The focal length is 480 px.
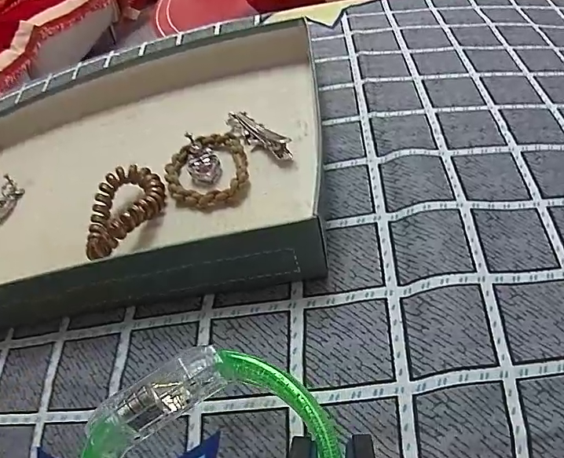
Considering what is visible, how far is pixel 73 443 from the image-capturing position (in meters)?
0.17

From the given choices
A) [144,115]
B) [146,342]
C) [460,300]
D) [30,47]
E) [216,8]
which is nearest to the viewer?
[460,300]

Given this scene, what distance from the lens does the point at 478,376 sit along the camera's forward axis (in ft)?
0.51

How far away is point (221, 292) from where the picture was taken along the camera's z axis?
20.8 centimetres

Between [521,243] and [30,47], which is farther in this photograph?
[30,47]

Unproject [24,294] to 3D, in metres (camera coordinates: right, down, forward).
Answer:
(-0.123, 0.025, 0.206)

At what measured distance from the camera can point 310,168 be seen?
0.25 meters

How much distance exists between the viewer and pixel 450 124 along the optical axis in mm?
261

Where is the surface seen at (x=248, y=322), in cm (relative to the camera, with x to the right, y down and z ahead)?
(-1.4, 3.8, 19.6)

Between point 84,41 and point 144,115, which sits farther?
point 84,41

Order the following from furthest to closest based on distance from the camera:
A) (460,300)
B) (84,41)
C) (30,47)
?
1. (84,41)
2. (30,47)
3. (460,300)

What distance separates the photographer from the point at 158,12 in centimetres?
93.9

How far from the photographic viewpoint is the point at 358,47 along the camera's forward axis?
1.143 feet

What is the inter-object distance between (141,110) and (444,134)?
0.708 ft

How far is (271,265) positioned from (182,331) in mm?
47

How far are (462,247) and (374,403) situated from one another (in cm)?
8.0

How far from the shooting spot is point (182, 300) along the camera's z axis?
0.694 feet

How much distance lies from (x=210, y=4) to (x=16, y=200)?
2.342 feet

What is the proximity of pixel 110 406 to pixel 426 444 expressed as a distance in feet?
0.34

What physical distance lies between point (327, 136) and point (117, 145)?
0.14 metres

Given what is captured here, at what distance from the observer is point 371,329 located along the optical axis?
0.18 meters

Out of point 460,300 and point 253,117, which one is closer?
point 460,300

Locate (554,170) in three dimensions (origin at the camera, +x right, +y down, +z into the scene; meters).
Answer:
(0.138, -0.036, 0.222)
